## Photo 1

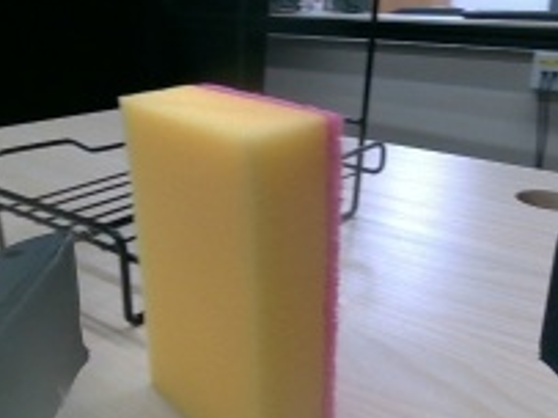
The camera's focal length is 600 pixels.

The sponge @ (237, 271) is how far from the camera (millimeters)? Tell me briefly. Looks like 153 millimetres.
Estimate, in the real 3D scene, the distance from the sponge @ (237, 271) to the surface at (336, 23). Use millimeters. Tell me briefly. Somewhere around 1405 millimetres.
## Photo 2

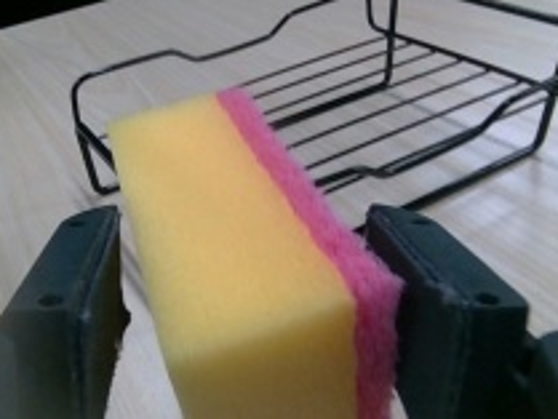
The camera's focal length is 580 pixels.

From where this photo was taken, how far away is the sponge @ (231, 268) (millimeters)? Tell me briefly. I'd say 80 millimetres.
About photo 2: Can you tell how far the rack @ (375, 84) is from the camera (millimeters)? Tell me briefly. It's roughly 371 millimetres from the lens.
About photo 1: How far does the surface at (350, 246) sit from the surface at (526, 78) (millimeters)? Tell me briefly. It's about 1154 millimetres.
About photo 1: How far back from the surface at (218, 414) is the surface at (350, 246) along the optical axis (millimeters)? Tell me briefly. About 172 millimetres further away.
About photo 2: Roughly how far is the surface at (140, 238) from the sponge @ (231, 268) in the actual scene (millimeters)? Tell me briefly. Best guess: 19 millimetres.
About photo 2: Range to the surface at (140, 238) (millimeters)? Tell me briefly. About 91 millimetres from the camera.
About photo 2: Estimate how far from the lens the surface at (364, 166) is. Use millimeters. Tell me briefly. 285 millimetres, roughly.
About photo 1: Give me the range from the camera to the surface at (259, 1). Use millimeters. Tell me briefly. Looks like 1393 millimetres.
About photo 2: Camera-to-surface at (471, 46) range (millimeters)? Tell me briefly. 413 millimetres.
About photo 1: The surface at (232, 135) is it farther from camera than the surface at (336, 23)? nope
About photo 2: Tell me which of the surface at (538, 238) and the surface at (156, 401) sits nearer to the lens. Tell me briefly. Looks like the surface at (156, 401).
